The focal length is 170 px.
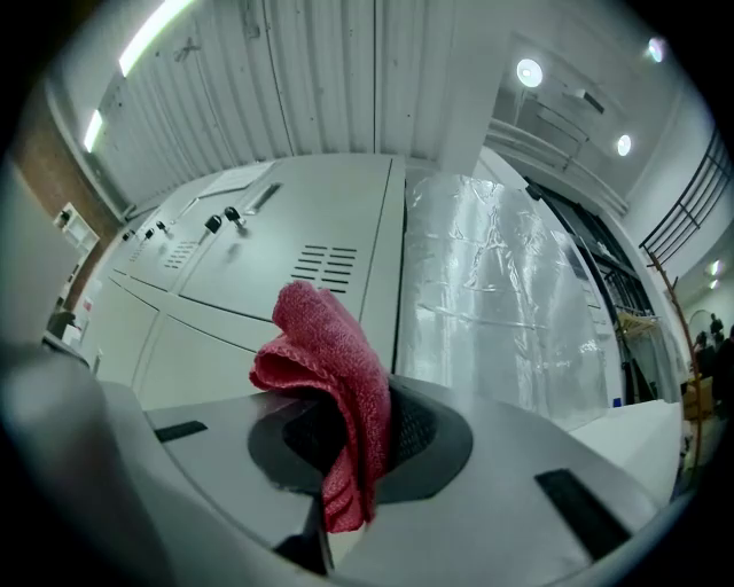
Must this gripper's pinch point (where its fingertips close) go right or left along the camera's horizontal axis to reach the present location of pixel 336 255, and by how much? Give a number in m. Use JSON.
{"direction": "left", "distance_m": 0.027}

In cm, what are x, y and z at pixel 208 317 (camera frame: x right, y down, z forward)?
(-18.0, 3.1, 15.5)

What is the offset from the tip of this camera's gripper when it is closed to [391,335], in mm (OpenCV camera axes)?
(29, -14, 38)

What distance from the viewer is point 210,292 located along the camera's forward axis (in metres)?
0.172

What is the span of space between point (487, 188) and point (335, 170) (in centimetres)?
46.1

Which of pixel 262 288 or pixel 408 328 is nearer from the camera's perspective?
pixel 262 288

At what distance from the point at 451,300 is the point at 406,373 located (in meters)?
0.123

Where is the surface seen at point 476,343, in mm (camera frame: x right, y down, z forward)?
(149, 72, 205)

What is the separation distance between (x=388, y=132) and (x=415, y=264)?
4.491 ft

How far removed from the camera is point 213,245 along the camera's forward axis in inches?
8.53

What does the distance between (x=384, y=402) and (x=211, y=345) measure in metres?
0.181

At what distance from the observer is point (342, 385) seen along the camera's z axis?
0.067 metres

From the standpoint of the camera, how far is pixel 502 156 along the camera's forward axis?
1985 mm

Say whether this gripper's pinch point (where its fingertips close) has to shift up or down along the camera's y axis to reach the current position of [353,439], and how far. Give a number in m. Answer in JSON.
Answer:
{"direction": "down", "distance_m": 0.019}

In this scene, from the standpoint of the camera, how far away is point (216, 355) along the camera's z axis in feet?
0.439

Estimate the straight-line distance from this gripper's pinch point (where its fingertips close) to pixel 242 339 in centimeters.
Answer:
11.8

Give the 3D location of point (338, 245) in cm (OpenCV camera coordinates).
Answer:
(-3.3, -5.2, 20.1)

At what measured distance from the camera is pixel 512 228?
329 mm

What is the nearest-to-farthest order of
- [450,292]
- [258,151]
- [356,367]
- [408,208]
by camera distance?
[356,367] → [450,292] → [408,208] → [258,151]

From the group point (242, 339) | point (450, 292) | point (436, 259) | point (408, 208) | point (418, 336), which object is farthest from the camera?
point (408, 208)

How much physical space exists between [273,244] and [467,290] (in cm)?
28.7

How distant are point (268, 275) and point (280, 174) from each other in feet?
0.987

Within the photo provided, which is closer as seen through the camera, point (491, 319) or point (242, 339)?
point (242, 339)

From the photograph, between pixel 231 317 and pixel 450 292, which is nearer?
pixel 231 317

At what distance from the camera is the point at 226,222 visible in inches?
9.69

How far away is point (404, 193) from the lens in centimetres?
26.3

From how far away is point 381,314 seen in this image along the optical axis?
155mm
